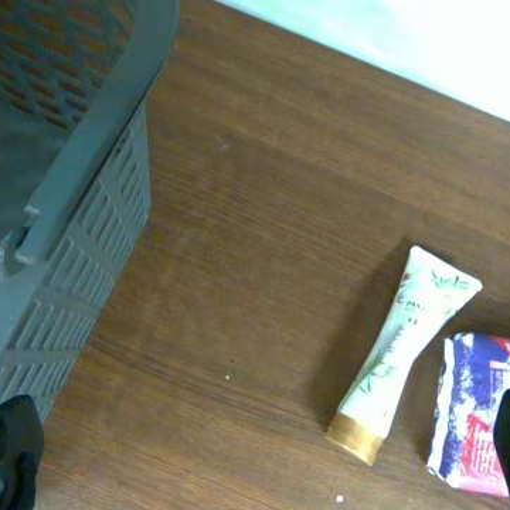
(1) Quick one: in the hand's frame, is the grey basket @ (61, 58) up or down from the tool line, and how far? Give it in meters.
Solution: 0.055 up
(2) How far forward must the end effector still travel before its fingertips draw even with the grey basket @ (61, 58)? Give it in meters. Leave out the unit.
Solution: 0.307
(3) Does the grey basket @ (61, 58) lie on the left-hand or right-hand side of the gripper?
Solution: left
